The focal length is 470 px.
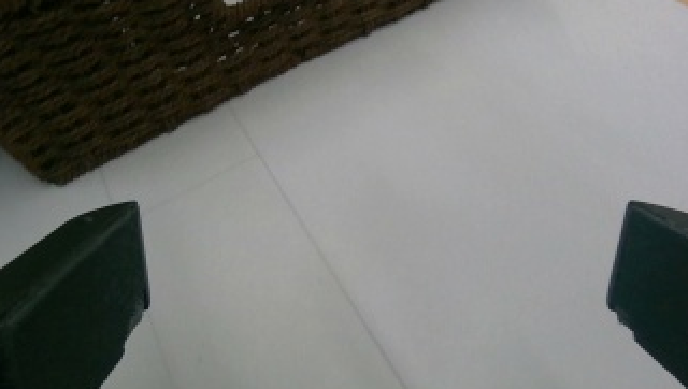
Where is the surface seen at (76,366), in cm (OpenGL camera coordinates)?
(-3.9, -2.5, -6.7)

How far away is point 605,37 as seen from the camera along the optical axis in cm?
31.1

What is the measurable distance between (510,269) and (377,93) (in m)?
0.140

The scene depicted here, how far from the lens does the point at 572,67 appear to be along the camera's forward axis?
0.984 ft

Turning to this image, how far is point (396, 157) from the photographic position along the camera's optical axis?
27.4 centimetres

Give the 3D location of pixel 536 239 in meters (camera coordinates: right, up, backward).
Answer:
(0.096, -0.023, -0.237)

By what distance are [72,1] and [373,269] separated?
19.6 centimetres

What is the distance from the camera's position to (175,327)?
0.758ft

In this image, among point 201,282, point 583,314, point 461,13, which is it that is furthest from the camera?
point 461,13

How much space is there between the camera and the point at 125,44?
0.824 ft

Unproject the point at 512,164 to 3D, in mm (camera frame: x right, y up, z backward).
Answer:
(94, 17, -263)

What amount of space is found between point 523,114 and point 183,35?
0.676 feet

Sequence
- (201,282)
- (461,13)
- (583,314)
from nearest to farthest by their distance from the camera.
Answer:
(583,314) → (201,282) → (461,13)

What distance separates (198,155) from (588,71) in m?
0.251

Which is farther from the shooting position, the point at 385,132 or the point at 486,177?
the point at 385,132

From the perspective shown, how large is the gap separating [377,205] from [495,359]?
0.097 metres

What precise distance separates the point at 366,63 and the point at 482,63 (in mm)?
77

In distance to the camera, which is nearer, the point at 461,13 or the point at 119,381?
the point at 119,381

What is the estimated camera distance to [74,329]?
0.066 m

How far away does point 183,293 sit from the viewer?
0.789 ft

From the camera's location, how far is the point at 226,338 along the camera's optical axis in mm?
226

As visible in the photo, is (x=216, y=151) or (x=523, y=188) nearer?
(x=523, y=188)

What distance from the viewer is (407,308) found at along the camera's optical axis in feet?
0.737
